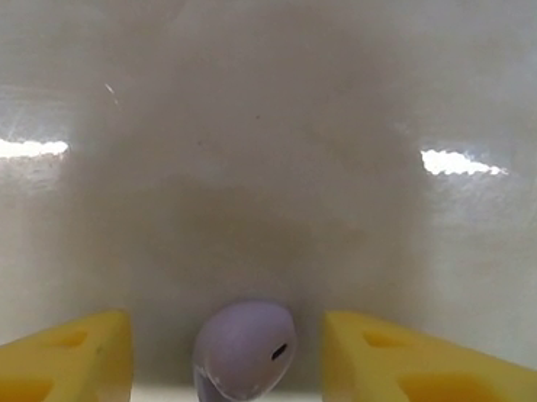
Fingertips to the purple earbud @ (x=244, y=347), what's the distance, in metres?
0.003

